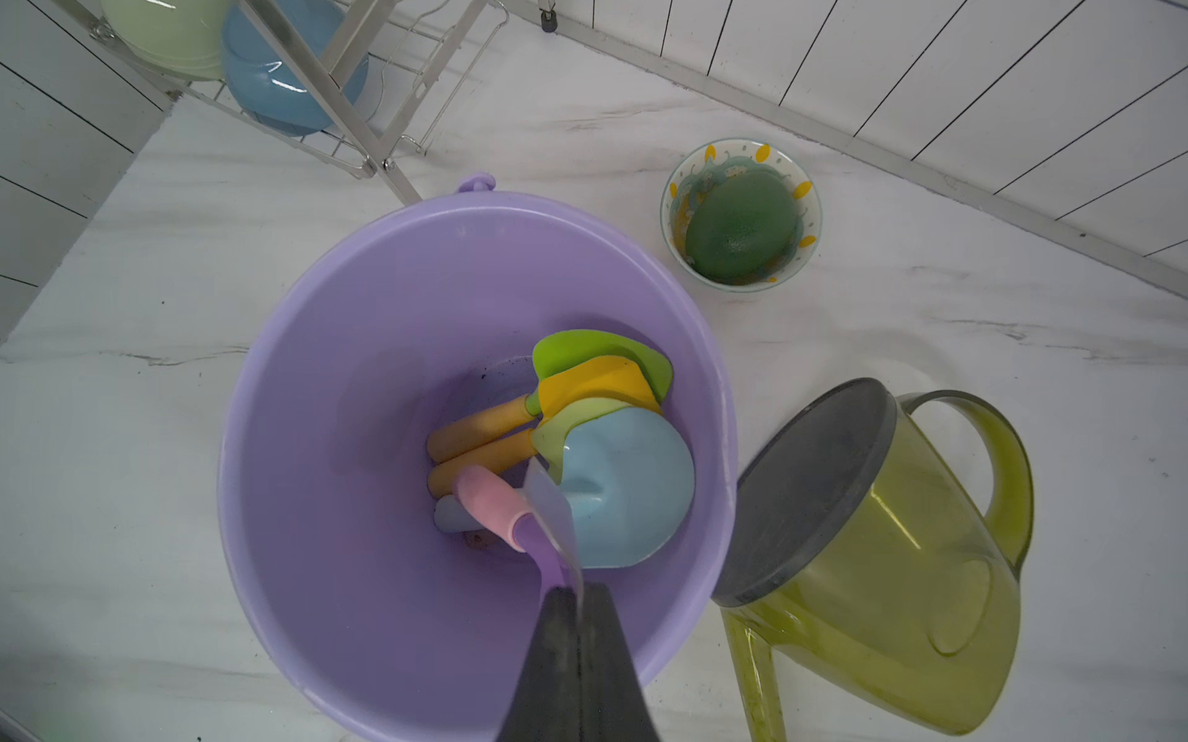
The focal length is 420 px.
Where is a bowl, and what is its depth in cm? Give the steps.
Position in the image: (719, 161)
Opposite edges: (684, 159), (797, 272)
Span in pixels = sqrt((797 - 684)**2 + (272 - 159)**2) = 160 px
Physical span ~ 11.9 cm
Distance = focal length * physical span / span in pixels = 420 * 11.9 / 160 = 31.2 cm
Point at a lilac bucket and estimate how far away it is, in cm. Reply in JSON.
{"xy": [393, 619], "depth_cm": 19.6}
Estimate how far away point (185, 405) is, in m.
0.354
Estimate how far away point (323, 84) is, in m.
0.236
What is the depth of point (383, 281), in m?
0.200
